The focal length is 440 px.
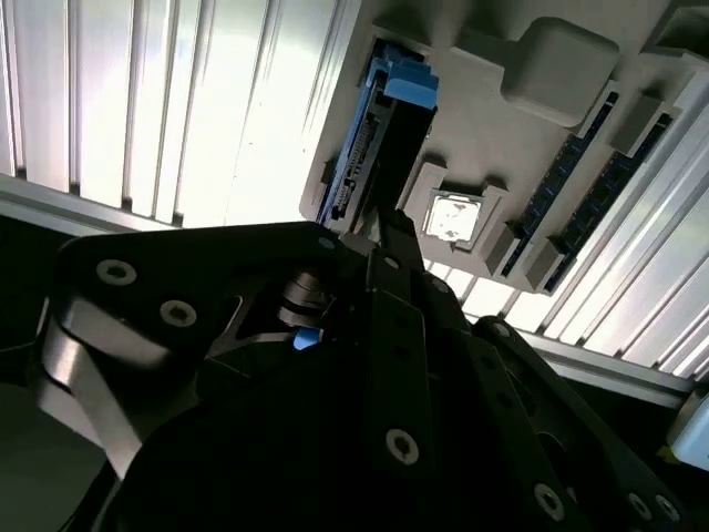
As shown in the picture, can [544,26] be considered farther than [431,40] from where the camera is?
No

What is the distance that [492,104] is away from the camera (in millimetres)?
282

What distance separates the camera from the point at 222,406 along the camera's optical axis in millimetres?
67

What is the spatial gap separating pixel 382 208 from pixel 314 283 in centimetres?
5.7

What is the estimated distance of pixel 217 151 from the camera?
311 mm

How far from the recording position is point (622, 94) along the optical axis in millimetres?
275

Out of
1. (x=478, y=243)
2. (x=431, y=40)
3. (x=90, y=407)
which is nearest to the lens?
(x=90, y=407)

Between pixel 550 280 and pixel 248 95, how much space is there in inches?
9.82

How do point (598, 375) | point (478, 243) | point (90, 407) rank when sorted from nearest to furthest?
point (90, 407)
point (478, 243)
point (598, 375)

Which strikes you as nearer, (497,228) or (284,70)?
(284,70)

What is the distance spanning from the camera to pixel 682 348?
0.387m

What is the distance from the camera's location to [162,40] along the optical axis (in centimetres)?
27.6

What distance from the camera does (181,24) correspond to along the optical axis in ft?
0.887

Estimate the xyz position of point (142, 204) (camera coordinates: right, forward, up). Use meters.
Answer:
(-0.162, 0.334, 0.046)

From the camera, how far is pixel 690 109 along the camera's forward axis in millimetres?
287

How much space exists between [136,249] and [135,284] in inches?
0.40

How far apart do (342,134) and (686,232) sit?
0.890 feet

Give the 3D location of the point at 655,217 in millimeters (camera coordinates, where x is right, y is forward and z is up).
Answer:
(227, 326, 35)

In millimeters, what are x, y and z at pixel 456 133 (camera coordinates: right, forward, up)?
(69, 292, 87)

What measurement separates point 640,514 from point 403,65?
130mm

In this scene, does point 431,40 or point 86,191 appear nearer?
point 431,40

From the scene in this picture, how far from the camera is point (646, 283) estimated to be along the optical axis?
355 millimetres

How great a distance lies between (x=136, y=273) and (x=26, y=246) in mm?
369
